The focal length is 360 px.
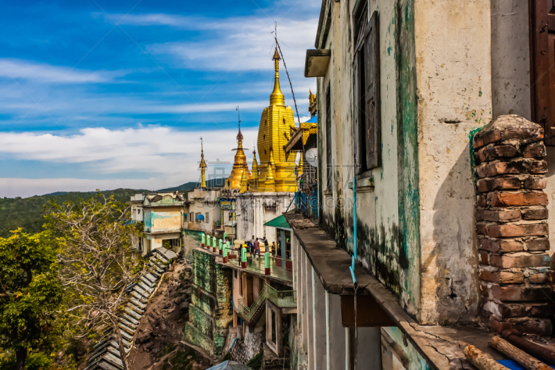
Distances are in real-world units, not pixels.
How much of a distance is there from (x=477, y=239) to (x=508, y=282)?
34 cm

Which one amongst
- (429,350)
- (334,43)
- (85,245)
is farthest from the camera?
(85,245)

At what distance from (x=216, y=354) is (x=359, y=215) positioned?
20.2 meters

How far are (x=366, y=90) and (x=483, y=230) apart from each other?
2.19 m

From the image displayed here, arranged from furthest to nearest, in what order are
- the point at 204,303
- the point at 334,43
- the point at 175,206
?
the point at 175,206
the point at 204,303
the point at 334,43

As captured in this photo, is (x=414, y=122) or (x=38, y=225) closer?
(x=414, y=122)

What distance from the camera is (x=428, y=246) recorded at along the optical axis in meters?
2.51

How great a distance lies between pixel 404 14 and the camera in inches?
109

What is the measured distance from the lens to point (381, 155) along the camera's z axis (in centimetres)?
354

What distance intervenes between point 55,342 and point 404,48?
19.4 meters

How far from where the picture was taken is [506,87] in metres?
2.70

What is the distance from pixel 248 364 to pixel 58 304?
921cm

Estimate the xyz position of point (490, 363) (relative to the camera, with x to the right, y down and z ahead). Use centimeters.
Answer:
(106, 89, 180)

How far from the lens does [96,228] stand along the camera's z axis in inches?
794

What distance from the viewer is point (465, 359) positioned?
77.3 inches

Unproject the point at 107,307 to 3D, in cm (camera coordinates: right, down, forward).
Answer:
(-822, 595, 1750)

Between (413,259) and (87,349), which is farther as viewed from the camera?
(87,349)

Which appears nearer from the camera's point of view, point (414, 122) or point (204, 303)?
point (414, 122)

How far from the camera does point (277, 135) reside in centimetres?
2700

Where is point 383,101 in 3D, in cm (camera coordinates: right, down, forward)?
(101, -80, 344)

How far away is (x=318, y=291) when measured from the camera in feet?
22.1

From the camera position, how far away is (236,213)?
27797 mm

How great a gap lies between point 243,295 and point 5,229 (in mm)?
35456
